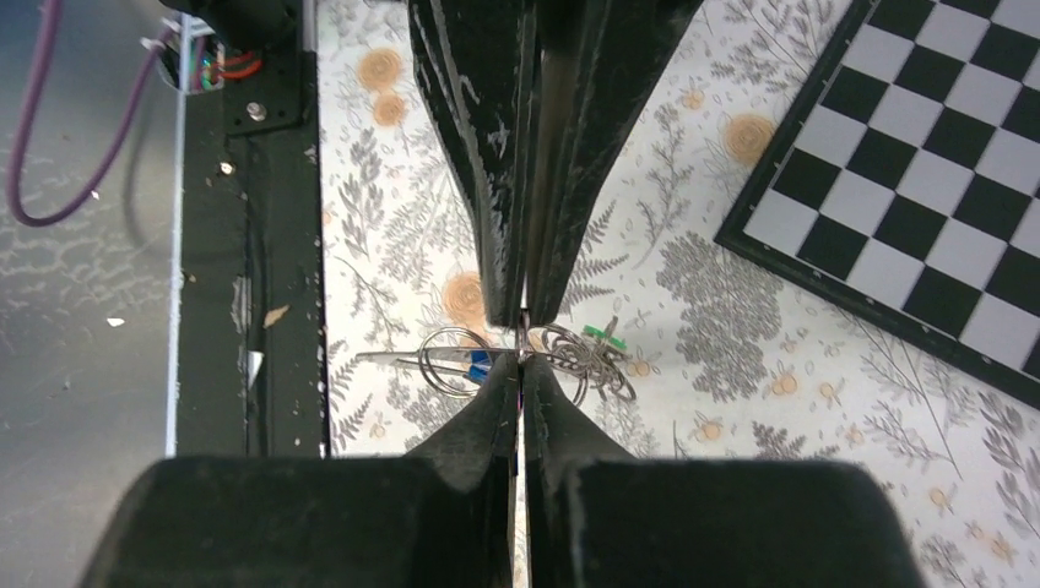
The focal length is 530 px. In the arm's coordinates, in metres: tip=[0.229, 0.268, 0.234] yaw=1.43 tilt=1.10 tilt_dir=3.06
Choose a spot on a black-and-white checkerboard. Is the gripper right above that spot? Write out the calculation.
Black-and-white checkerboard: pixel (886, 211)
Where the gripper would land: (570, 398)
Gap right in the picture ≈ 0.212 m
Gap up in the picture ≈ 0.117 m
Picture right, in the arm's axes = (cos(yaw), sin(yaw)) = (cos(1.43), sin(1.43)) = (0.140, 0.990)
Picture up, in the arm's axes = (-sin(yaw), cos(yaw)) = (-0.990, 0.140)
Move = gap right × picture right + gap up × picture up = 0.212 × (0.140, 0.990) + 0.117 × (-0.990, 0.140) = (-0.086, 0.226) m
New position = tip + move = (0.229, 0.268) + (-0.086, 0.226) = (0.143, 0.494) m
Length of the move = √((-0.086)² + 0.226²) = 0.242 m
Lined up (within 0.02 m)? 0.242 ≥ 0.02, so no
